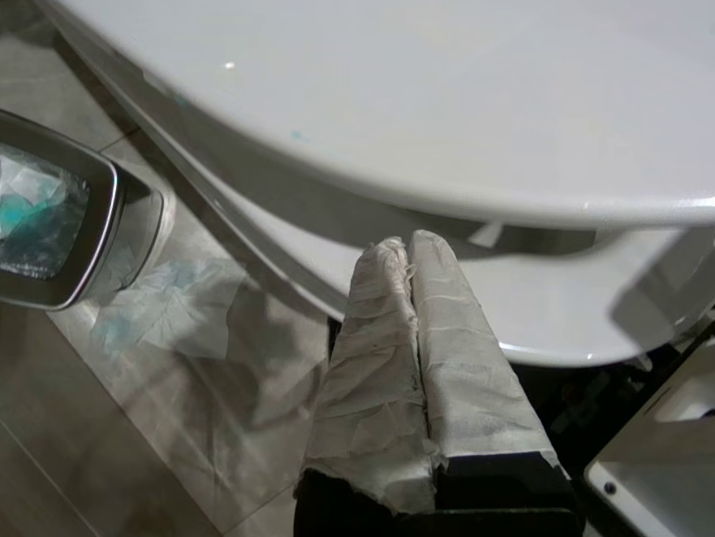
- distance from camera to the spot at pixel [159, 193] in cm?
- around 82.1 cm
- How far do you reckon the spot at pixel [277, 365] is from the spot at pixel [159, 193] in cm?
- around 32.9 cm
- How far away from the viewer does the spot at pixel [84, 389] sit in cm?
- around 80.2 cm
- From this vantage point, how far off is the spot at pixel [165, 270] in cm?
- around 83.2 cm
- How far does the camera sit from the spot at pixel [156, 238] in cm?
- around 84.0 cm
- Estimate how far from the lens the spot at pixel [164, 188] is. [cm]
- around 84.1 cm
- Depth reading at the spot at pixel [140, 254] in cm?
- around 81.9 cm
